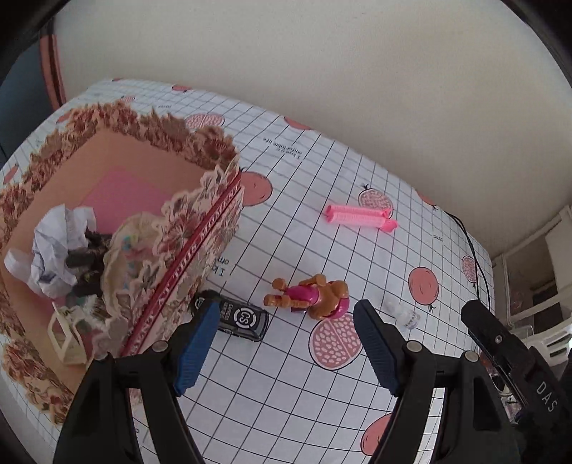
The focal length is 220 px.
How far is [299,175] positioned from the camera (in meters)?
0.31

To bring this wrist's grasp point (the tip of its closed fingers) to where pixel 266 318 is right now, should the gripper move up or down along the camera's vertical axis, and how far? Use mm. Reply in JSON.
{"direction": "down", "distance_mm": 32}

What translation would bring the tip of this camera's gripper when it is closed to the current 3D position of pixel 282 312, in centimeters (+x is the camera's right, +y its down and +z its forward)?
(-0.3, 3.4, 8.6)

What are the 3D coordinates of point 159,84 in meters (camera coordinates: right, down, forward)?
(-0.311, -0.400, 0.364)

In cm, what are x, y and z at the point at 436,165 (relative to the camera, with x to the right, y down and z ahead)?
(32.5, -17.2, 36.4)

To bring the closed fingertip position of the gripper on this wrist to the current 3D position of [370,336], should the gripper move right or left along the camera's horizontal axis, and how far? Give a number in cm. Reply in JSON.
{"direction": "right", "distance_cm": 4.0}

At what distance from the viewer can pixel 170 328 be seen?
0.511ft

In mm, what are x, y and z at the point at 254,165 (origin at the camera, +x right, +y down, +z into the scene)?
(-43, -115, 296)

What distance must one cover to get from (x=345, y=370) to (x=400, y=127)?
1.403ft

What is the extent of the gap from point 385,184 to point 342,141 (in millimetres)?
152

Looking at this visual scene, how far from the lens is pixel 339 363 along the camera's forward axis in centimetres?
20.4

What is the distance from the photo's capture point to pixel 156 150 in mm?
183

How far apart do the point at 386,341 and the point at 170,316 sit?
0.480ft

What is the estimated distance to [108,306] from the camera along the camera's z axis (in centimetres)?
7.6

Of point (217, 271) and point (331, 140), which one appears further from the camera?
point (331, 140)

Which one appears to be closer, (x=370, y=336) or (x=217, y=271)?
(x=370, y=336)

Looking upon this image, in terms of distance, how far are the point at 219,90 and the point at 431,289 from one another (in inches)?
23.93

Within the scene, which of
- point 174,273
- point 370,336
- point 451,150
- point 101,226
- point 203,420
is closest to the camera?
point 370,336

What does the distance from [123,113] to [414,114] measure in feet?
1.50

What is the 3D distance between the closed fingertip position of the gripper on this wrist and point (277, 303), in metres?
0.07

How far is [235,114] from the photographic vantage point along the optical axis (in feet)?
1.13

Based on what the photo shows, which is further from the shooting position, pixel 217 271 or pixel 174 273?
pixel 217 271

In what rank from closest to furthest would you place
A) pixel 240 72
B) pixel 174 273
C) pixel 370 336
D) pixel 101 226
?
pixel 370 336, pixel 174 273, pixel 101 226, pixel 240 72

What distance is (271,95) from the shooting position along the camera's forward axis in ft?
1.31

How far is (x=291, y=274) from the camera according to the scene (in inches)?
9.35

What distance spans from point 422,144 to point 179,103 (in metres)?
0.50

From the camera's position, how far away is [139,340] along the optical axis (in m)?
0.11
